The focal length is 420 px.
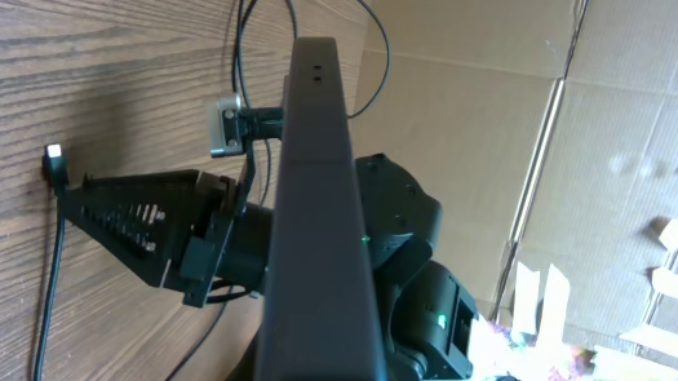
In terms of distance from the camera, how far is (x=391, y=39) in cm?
99.8

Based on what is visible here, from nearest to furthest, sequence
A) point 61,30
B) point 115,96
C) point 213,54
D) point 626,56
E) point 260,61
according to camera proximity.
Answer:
point 61,30, point 115,96, point 213,54, point 260,61, point 626,56

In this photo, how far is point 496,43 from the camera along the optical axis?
0.947 metres

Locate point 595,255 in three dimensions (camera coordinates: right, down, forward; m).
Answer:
(0.586, 0.147, 0.983)

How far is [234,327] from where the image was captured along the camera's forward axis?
62.0 cm

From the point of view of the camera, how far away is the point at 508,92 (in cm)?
96.0

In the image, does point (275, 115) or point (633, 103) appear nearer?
point (275, 115)

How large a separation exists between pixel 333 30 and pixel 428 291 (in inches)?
23.05

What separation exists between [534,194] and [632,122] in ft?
0.815

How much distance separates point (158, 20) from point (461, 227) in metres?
0.868

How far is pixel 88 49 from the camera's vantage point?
27.5 centimetres

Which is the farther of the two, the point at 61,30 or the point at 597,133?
the point at 597,133

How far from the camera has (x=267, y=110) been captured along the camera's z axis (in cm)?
26.7

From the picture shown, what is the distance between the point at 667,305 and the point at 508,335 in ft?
1.131

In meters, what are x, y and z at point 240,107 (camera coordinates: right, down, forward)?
(-0.062, -0.052, 0.263)

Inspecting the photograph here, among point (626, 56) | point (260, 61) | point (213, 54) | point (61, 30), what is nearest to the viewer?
point (61, 30)

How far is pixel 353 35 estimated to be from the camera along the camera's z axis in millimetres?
887

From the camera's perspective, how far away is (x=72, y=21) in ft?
0.849

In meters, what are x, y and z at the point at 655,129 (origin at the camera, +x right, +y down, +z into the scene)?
(0.672, -0.130, 0.908)

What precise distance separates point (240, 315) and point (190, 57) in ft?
1.329

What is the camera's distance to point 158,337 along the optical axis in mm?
440

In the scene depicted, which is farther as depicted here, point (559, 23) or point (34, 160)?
point (559, 23)

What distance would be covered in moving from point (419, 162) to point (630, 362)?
67.7cm
